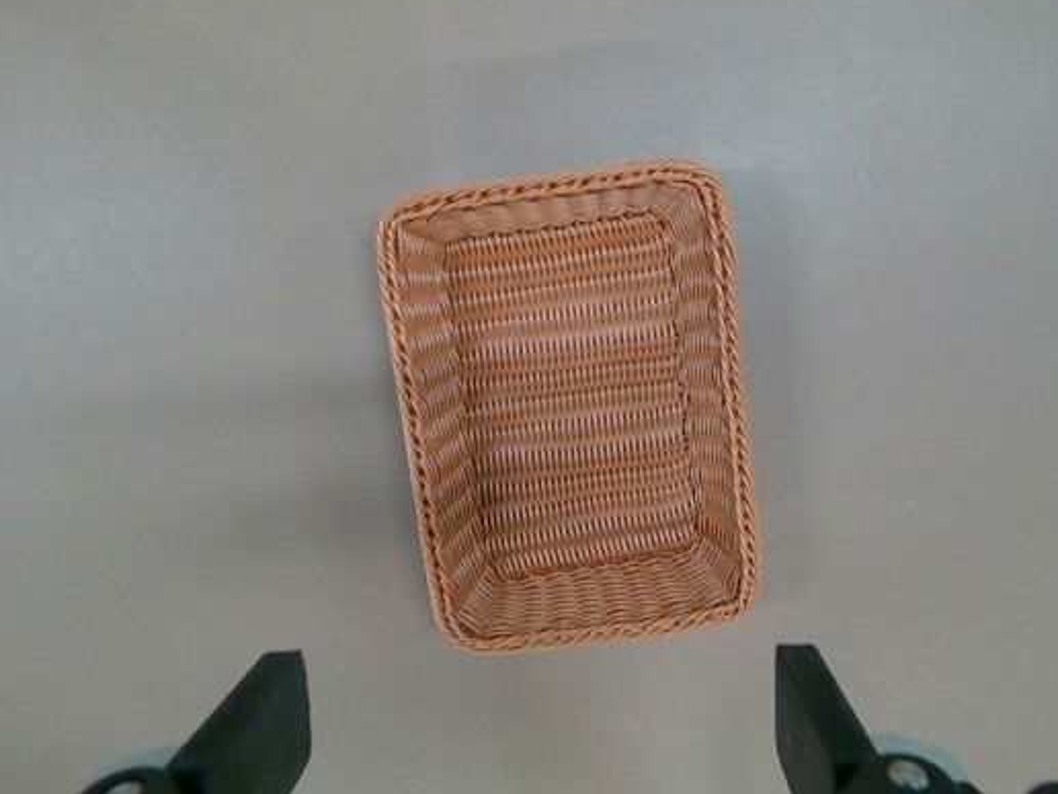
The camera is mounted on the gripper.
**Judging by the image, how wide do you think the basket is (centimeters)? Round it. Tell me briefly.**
The width across the basket works out to 24 centimetres.

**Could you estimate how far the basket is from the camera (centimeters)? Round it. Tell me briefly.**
In camera coordinates, the basket has a depth of 60 centimetres.

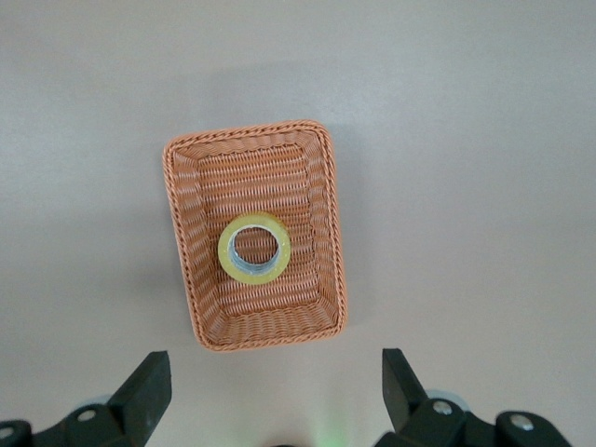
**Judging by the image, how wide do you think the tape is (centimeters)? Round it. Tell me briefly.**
The width across the tape works out to 11 centimetres.

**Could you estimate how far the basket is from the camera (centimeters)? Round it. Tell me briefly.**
In camera coordinates, the basket has a depth of 57 centimetres.

